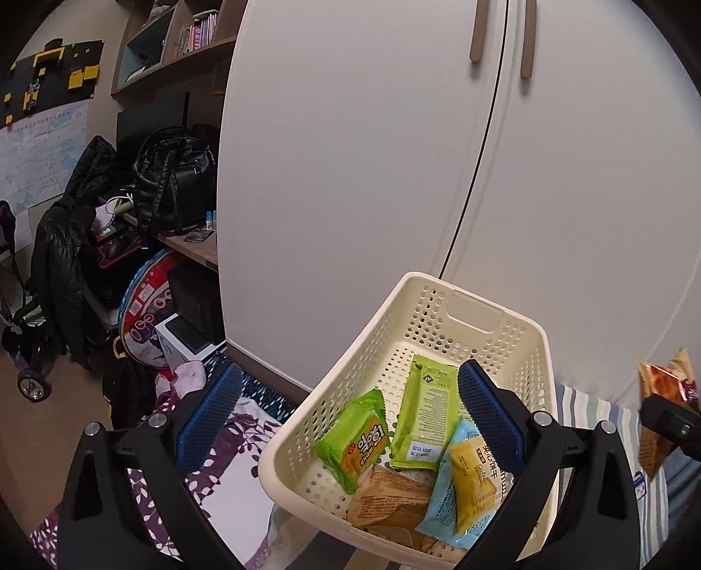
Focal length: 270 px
1. How far does the camera sit from the long pale-green packet located at (423, 415)?
8.9 inches.
2. How do the tan packet located at (390, 496) and the blue-and-yellow packet located at (469, 487) compare, which is closer to the camera?
The blue-and-yellow packet.
3. Between the orange label located at (366, 447) and point (247, 184), which is at greater depth?
Point (247, 184).
4. Estimate depth: point (444, 106).
10.0 inches.
5. Estimate how far from the lens point (363, 519) is.
5.7 inches.
6. In this photo, does point (542, 394) lie less than 3.6 inches from the point the shot was taken from? (yes/no)
No.
